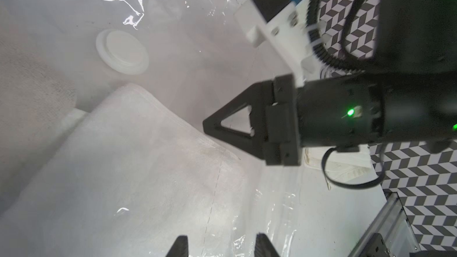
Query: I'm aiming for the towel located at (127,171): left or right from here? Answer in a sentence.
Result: The side of the gripper that the towel located at (127,171) is on is the left.
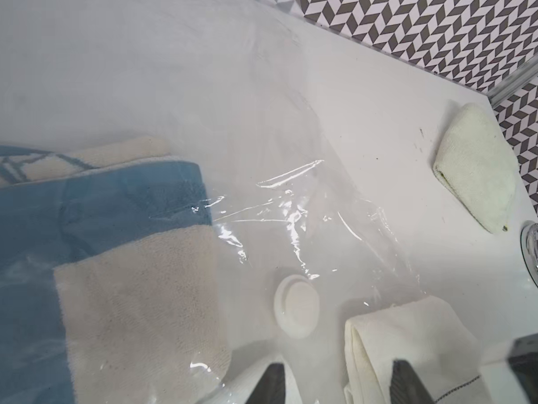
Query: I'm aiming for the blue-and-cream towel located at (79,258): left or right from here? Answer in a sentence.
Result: The side of the gripper that the blue-and-cream towel located at (79,258) is on is the left.
